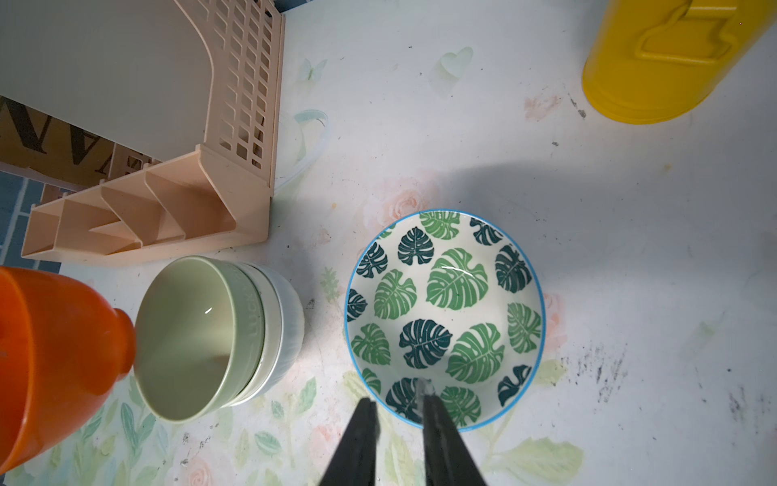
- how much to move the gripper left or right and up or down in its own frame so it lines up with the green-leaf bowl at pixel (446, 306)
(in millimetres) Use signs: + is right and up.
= +41, -45
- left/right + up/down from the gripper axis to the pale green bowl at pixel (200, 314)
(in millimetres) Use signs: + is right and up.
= -183, -77
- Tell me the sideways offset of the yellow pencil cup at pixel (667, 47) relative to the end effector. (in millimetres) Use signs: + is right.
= +167
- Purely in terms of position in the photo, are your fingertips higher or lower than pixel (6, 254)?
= lower
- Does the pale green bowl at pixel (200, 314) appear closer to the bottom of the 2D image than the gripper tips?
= no
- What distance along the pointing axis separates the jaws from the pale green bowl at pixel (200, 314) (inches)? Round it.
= 6
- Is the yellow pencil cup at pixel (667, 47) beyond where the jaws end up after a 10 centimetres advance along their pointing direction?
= yes
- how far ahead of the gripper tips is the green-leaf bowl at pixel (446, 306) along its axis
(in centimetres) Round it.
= 11
